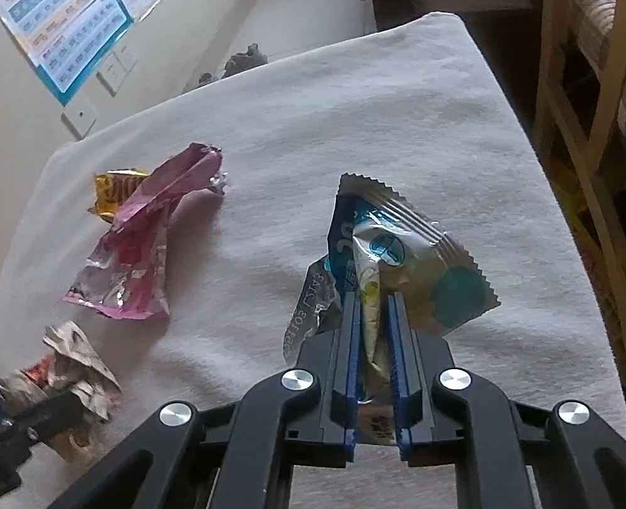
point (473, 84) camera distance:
244 mm.
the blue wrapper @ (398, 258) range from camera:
124 mm.
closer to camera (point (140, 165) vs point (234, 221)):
Point (234, 221).
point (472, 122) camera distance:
227 mm.
